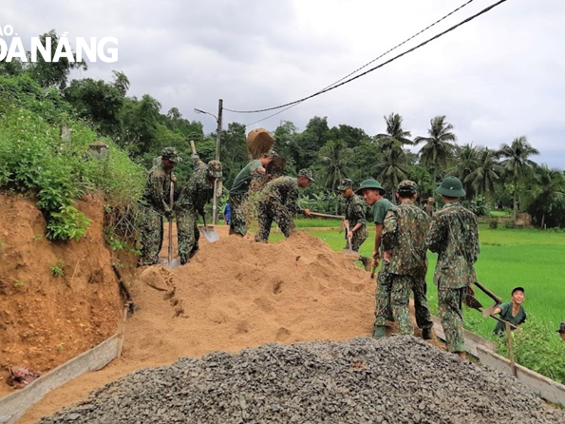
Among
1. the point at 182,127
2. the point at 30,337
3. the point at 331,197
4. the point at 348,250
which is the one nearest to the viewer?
the point at 30,337

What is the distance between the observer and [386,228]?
4846 millimetres

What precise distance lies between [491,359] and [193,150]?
6.70 m

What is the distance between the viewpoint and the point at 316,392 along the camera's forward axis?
324 centimetres

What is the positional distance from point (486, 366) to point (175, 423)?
107 inches

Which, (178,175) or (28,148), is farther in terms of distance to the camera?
(178,175)

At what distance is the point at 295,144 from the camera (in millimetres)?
48833

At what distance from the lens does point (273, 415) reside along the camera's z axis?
301 cm

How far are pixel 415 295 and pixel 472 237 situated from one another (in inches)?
35.7

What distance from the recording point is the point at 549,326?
20.1 ft

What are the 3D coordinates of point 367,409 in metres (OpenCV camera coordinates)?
(0.58, 1.34, 3.12)

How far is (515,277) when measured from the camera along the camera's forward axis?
12419 millimetres

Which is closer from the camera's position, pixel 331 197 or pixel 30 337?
pixel 30 337

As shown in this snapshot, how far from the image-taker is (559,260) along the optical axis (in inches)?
665

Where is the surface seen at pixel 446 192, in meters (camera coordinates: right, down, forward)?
(1.65, -0.20, 4.62)

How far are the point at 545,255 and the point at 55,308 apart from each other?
64.6ft

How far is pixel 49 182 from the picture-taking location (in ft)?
14.0

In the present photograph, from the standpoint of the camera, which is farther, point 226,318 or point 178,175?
point 178,175

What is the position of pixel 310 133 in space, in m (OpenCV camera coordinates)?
(3.26, -9.27, 54.60)

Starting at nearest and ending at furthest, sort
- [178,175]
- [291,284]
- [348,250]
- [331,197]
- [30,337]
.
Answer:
[30,337] → [291,284] → [348,250] → [178,175] → [331,197]

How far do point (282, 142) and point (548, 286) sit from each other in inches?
1480

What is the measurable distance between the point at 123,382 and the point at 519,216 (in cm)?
4689

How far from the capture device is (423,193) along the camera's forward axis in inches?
1707
